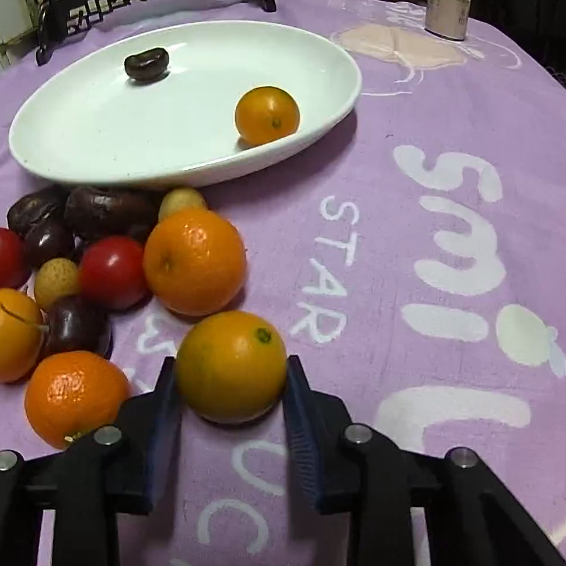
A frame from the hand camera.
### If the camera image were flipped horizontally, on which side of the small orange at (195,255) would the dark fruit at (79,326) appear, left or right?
Right.

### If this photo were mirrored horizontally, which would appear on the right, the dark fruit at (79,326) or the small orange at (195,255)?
The dark fruit.

